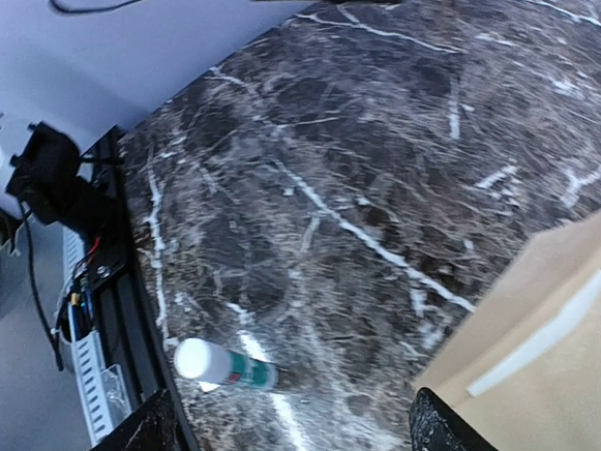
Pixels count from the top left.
the spot at column 447, row 431 depth estimate: 66 mm
farther object (the spot at column 508, row 385 | the spot at column 421, row 420): the spot at column 508, row 385
the spot at column 322, row 196 distance to camera: 308 mm
distance from camera to the spot at column 417, row 137: 302 mm
the spot at column 415, row 362 range from camera: 216 mm
